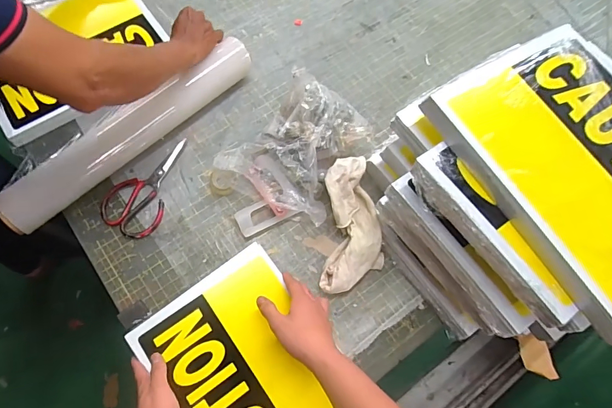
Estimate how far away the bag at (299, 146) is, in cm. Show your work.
Opposite edges: (342, 97), (263, 204)
Physical size: about 23.4 cm
Size in the image = sqrt((342 - 263)^2 + (204 - 97)^2) = 133 px
Focal length: about 390 px
Distance from the camera = focal length * physical size / size in the image = 390 * 23.4 / 133 = 68.6 cm
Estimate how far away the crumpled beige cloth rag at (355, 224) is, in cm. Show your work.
Opposite edges: (354, 156), (347, 291)
Physical size: about 23.1 cm
Size in the image = sqrt((354 - 347)^2 + (291 - 156)^2) = 135 px
Distance from the camera = focal length * physical size / size in the image = 390 * 23.1 / 135 = 66.7 cm
